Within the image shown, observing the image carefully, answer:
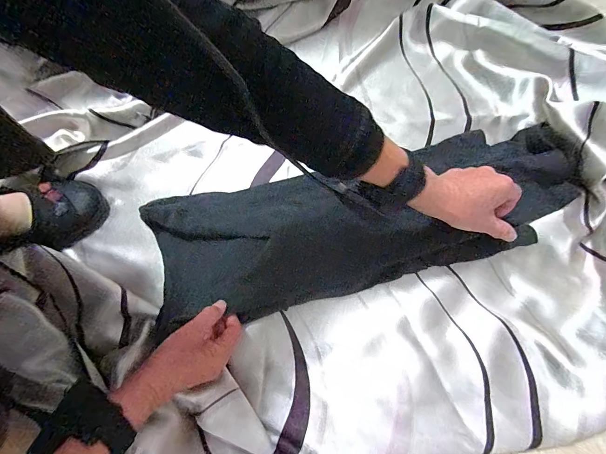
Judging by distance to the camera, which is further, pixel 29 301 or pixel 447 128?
pixel 447 128

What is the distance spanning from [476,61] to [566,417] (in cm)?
52.6

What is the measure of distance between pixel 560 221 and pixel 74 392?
65.2cm

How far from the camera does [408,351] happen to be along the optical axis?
41.1 centimetres

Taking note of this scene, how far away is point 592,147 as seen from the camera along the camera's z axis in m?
0.413

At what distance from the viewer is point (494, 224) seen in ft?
1.242

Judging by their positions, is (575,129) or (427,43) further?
(427,43)

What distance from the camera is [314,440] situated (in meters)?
0.373

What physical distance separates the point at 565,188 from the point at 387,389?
0.364 m

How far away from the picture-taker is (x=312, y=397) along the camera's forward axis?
1.300 feet

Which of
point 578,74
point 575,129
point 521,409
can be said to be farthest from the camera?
point 578,74

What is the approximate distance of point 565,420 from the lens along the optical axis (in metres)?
0.375

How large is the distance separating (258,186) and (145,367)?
0.276 metres

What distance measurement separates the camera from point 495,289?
430 millimetres

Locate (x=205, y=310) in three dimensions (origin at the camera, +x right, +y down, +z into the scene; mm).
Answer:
(-118, 101, 391)

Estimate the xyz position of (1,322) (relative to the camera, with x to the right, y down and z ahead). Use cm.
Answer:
(-36.1, 11.4, 38.5)

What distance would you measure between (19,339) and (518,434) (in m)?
0.604

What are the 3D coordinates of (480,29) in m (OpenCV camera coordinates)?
(0.281, -0.314, 0.511)

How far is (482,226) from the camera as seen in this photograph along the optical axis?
37.4 cm

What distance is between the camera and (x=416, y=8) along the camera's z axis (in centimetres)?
54.1

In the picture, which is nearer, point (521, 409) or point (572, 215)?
point (521, 409)

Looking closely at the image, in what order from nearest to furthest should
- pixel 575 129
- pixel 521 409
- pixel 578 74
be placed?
pixel 521 409
pixel 575 129
pixel 578 74

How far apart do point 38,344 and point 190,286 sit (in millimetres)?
182
